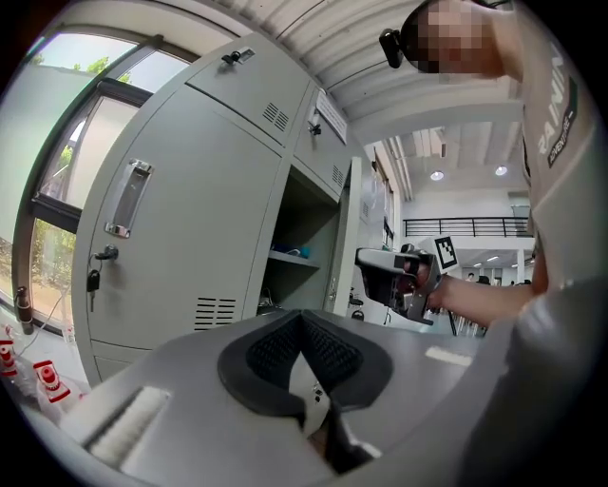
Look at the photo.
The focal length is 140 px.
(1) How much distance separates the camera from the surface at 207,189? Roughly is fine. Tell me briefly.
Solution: The estimated depth of the surface at 207,189 from the camera is 20 centimeters.
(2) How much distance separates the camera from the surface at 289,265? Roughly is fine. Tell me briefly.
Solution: The estimated depth of the surface at 289,265 from the camera is 61 centimeters.
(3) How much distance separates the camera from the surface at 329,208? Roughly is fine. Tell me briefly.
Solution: The estimated depth of the surface at 329,208 from the camera is 53 centimeters.
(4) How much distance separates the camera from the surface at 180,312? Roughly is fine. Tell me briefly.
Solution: The estimated depth of the surface at 180,312 from the camera is 17 centimeters.
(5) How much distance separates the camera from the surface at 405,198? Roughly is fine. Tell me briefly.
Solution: The estimated depth of the surface at 405,198 from the camera is 574 centimeters.
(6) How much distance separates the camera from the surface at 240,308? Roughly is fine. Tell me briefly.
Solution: The estimated depth of the surface at 240,308 from the camera is 24 centimeters.
